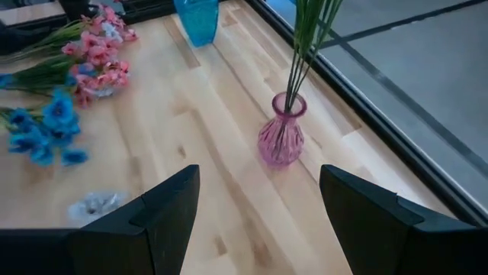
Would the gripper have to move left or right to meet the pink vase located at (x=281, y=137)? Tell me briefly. right
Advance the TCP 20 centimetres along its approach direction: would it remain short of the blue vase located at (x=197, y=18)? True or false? true
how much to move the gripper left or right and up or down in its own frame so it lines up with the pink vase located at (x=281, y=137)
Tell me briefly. Shift 3.5 centimetres right and 5.1 centimetres down.
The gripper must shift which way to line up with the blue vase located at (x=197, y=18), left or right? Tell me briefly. For the blue vase located at (x=197, y=18), it's left.
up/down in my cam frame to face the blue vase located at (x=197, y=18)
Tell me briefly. Up, in the image.
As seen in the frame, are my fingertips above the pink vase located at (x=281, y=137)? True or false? False.
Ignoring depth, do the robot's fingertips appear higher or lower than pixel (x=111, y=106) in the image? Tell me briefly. The robot's fingertips are lower in the image.
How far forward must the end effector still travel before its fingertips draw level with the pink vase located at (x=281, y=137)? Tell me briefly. 17.7 centimetres forward.
